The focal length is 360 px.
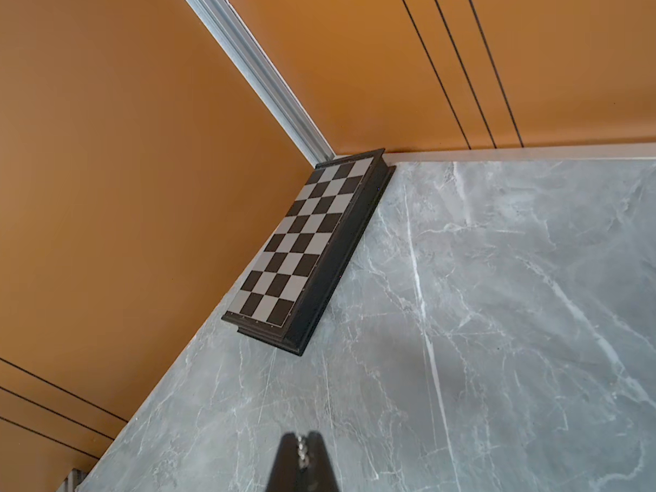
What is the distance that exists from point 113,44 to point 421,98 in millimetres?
486

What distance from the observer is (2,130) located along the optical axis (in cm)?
48.9

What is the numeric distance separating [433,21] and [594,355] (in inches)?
13.83

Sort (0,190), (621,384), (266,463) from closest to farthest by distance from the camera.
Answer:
1. (621,384)
2. (266,463)
3. (0,190)

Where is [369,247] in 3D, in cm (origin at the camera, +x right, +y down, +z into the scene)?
(5.4, 0.1, 50.5)

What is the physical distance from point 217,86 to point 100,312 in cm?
43.0

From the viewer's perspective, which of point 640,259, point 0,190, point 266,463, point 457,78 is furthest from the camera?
point 0,190

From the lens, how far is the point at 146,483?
0.478 m

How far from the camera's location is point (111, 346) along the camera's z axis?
24.25 inches

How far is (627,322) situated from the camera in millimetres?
285

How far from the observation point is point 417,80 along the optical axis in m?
0.500

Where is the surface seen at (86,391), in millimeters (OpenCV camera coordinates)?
(-422, 236, 603)

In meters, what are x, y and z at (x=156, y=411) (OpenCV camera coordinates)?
(-0.279, 0.248, 0.567)

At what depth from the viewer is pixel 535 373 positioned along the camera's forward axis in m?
0.298

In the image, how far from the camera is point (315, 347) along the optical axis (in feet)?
1.478

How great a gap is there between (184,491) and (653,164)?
1.924 feet

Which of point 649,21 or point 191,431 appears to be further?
point 191,431

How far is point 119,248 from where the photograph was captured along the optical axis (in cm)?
60.2

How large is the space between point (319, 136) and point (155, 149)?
32.2cm

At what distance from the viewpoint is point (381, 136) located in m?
0.645

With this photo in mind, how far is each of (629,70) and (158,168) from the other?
2.077 ft

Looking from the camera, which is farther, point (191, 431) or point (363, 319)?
point (191, 431)

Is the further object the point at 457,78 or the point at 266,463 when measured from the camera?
the point at 457,78
